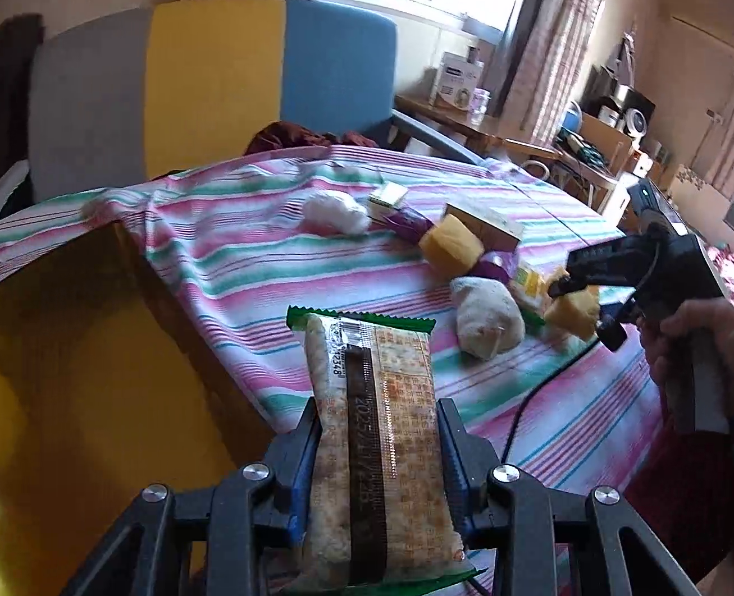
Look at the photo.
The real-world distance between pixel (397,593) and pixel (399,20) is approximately 62 inches.
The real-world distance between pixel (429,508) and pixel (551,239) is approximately 21 inches.
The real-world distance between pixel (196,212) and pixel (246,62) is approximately 26 inches.
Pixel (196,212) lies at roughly 15 inches from the camera.
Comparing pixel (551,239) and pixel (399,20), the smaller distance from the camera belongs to pixel (551,239).
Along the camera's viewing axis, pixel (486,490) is 3 inches out.
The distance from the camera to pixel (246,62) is 29 inches.
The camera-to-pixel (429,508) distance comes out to 3 inches.
